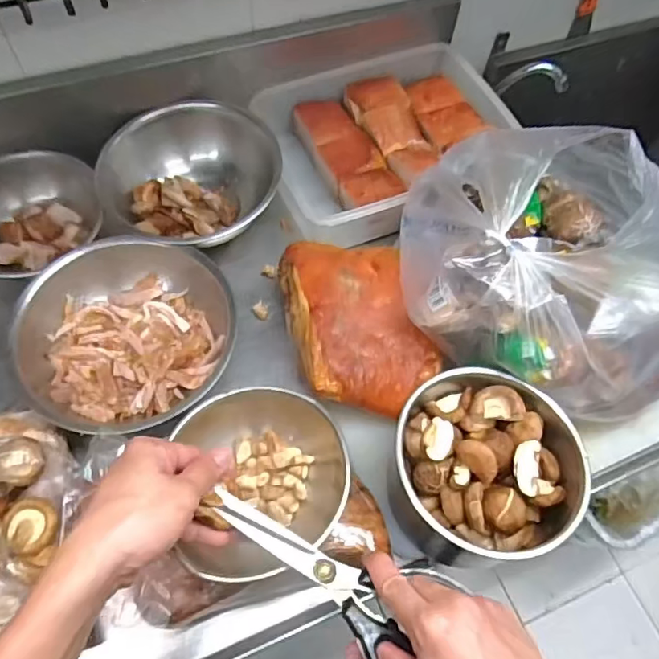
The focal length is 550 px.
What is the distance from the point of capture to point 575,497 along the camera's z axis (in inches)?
19.91

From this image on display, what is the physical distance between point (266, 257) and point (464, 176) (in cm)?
30.0

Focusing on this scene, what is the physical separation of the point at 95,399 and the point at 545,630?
4.008 ft

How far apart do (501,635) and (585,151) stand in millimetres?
463

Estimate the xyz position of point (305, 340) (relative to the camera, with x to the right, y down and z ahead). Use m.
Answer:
(-0.026, 0.012, 0.606)

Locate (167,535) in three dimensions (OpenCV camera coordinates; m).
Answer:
(-0.109, 0.138, 0.370)

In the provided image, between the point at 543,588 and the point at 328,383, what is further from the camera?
the point at 543,588

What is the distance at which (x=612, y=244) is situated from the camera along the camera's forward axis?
0.500 meters

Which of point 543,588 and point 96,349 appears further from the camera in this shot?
point 543,588

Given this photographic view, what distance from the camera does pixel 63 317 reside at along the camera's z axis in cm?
67.0

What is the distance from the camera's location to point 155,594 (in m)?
0.481

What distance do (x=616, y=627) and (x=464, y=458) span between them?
1162 mm

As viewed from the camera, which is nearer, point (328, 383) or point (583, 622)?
point (328, 383)

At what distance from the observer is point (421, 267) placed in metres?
0.609

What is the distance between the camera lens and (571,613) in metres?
1.336

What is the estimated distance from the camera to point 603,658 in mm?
1303

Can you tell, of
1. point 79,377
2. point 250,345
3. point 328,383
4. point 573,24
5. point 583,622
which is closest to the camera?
point 328,383

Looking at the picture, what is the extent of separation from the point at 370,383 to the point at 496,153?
0.912ft

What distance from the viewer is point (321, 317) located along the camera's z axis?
2.000 feet

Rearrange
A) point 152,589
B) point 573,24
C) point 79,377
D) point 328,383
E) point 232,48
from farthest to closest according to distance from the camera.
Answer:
1. point 573,24
2. point 232,48
3. point 79,377
4. point 328,383
5. point 152,589

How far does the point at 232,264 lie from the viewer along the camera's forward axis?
752mm

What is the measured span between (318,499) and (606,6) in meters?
2.018

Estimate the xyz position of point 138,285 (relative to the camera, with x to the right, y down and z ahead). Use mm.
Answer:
(-245, -56, 707)
